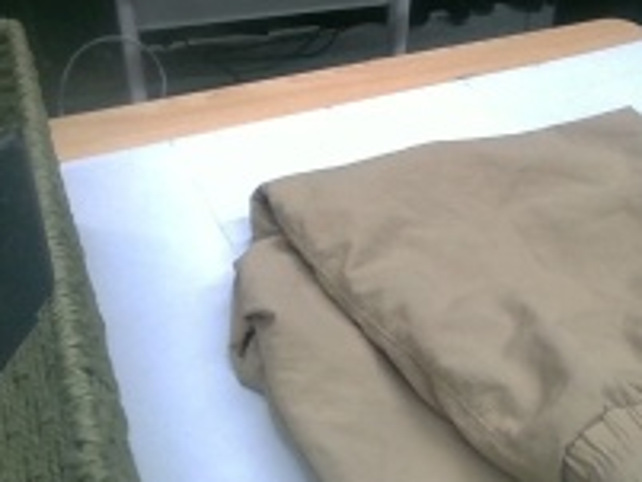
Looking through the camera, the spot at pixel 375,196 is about thirty-seven centimetres away.
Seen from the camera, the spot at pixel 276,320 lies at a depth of thirty-one centimetres.
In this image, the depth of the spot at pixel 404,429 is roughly twenty-nine centimetres.
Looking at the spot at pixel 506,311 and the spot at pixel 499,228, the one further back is the spot at pixel 499,228.
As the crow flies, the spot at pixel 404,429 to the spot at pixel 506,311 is seven centimetres.
